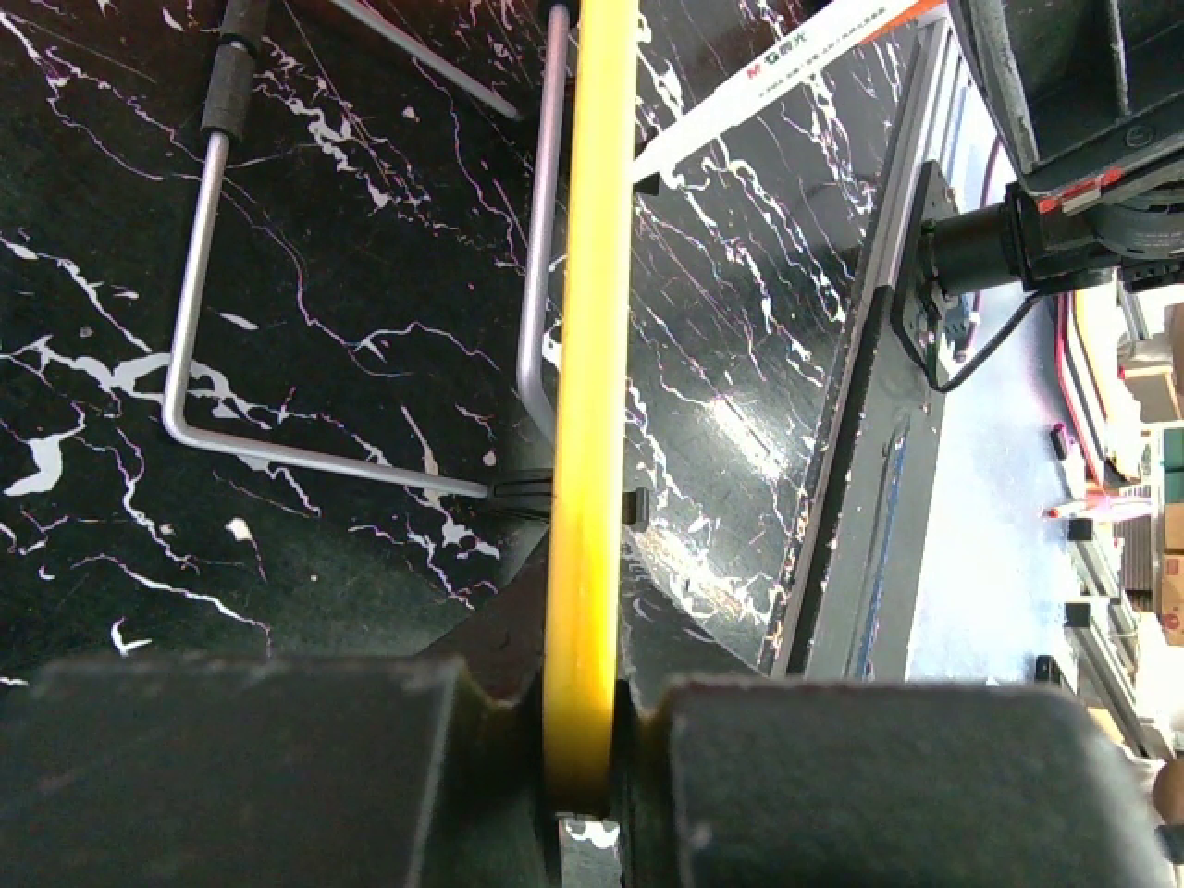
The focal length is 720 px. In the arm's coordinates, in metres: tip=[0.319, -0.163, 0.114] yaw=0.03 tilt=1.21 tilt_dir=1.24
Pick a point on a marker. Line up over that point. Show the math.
Marker: at (787, 60)
Going straight down, the gripper lands at: (352, 558)
Offset right in the image: about 0.033 m
Offset up in the image: about 0.116 m
Image right, in the arm's axes = (cos(yaw), sin(yaw)) = (cos(0.03), sin(0.03)) = (1.000, 0.030)
Image up, in the arm's axes = (-sin(yaw), cos(yaw)) = (-0.030, 1.000)
Move = offset right * image right + offset up * image up = 0.033 * (1.000, 0.030) + 0.116 * (-0.030, 1.000) = (0.030, 0.117) m
New position = tip + move = (0.319, -0.163) + (0.030, 0.117) = (0.349, -0.046) m
Distance to move = sqrt(0.030^2 + 0.117^2) = 0.121 m
Lined up before moving (within 0.02 m)? 0.121 >= 0.02, so no
